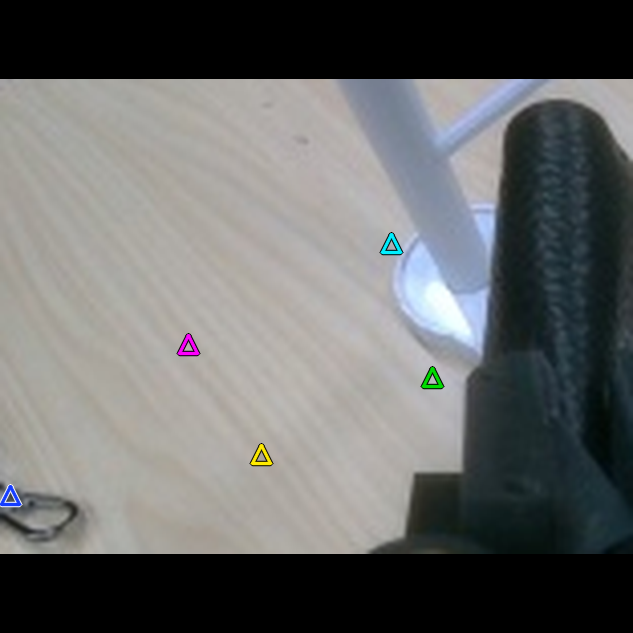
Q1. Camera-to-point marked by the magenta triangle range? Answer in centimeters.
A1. ~38.4 centimeters

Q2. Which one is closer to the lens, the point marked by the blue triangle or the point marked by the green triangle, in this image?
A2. the point marked by the green triangle

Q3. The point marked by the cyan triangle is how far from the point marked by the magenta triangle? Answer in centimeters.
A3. ~9.4 centimeters

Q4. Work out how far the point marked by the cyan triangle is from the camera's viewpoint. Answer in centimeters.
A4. ~36.6 centimeters

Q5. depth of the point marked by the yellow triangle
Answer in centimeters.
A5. ~34.2 centimeters

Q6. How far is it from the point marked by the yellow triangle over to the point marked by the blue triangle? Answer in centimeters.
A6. ~10.7 centimeters

